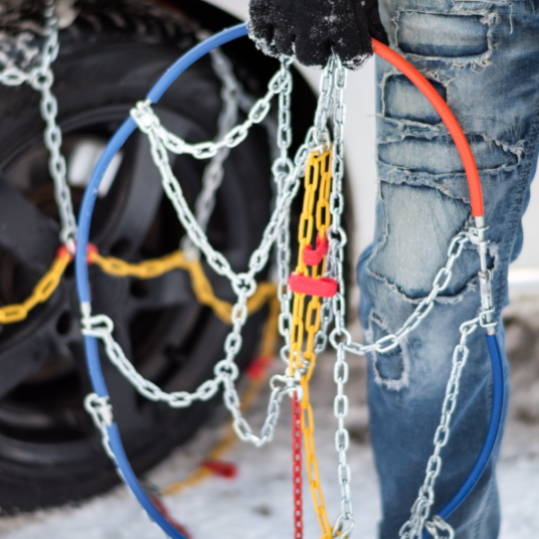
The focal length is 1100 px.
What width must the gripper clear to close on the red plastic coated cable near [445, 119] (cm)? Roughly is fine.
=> Somewhere near 1 cm.
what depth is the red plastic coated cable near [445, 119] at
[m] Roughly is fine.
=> About 1.10 m.
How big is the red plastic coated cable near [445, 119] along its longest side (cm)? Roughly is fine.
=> close to 21 cm
